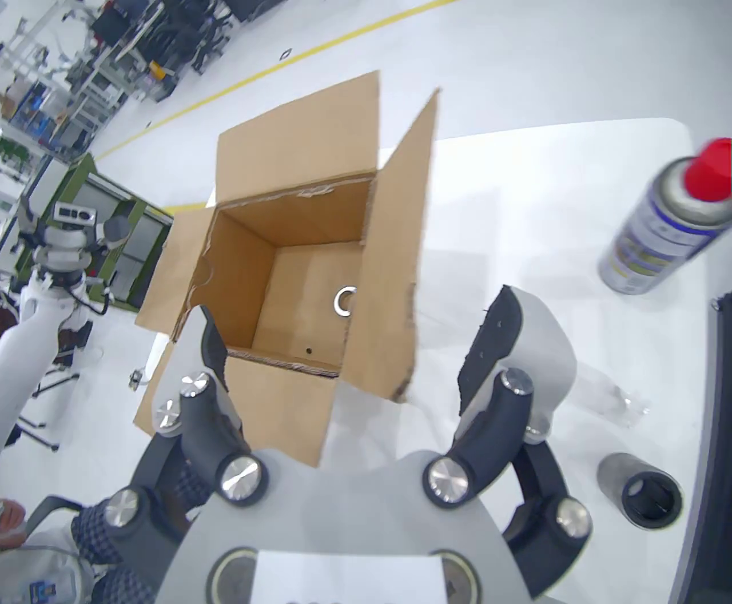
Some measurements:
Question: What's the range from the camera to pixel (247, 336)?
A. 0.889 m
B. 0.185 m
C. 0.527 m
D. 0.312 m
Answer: C

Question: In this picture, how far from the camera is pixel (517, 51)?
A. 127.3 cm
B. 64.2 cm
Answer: A

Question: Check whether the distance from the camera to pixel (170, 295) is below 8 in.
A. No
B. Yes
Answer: A

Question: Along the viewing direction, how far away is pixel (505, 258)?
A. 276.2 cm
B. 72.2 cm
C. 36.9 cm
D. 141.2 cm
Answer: C

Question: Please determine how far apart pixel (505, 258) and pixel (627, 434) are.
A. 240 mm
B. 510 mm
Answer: A

